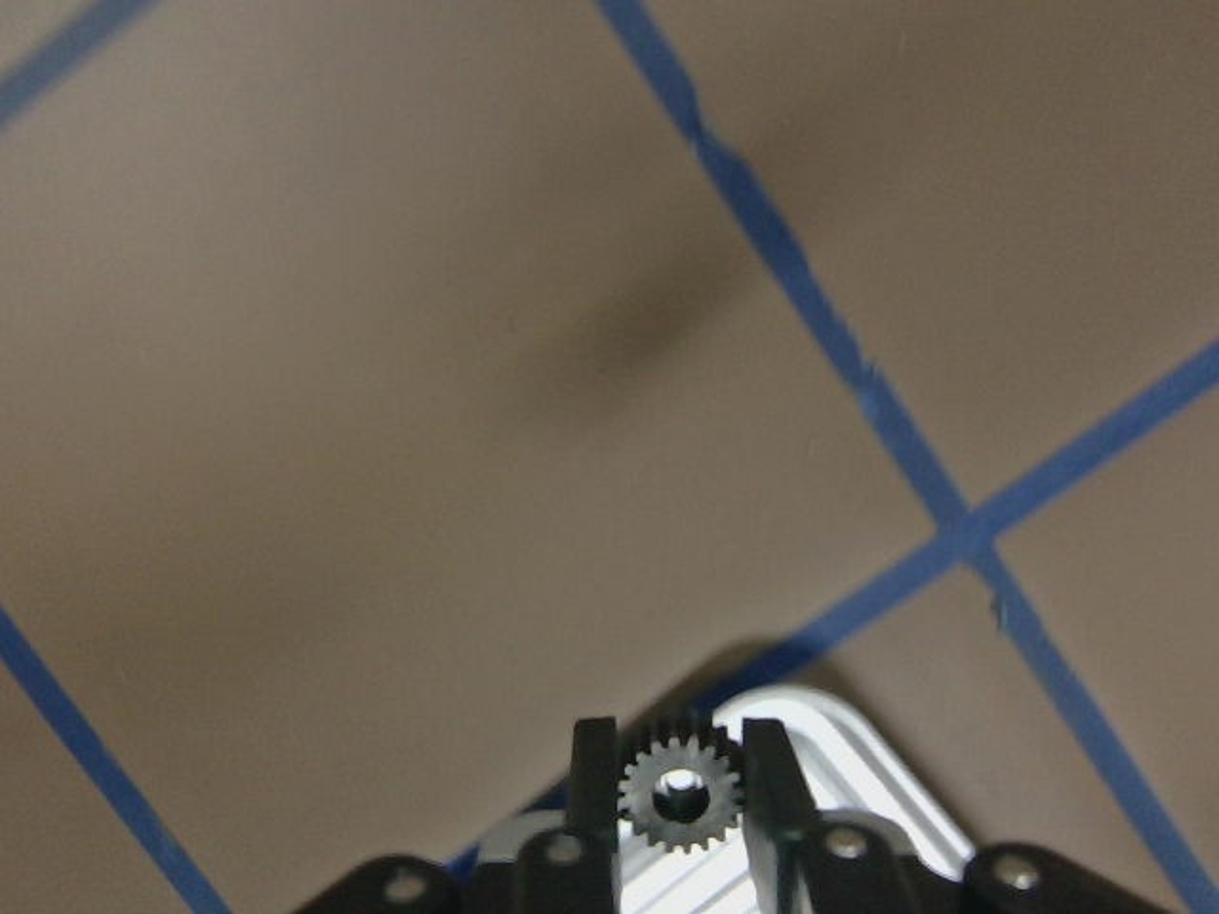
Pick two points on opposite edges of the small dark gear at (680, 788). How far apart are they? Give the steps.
Actual size: about 2.1 cm
Endpoints: (680, 720), (680, 846)
Size in pixels = 846 - 720 = 126 px
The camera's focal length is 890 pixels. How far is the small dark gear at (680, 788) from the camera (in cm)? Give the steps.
Depth = focal length * actual size / size in pixels = 890 * 2.1 / 126 = 14.8 cm
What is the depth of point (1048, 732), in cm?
25.1
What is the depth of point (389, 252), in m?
0.24
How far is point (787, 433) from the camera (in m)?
0.24
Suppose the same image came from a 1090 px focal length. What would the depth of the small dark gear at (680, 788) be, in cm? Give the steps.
Depth = focal length * actual size / size in pixels = 1090 * 2.1 / 126 = 18.2 cm
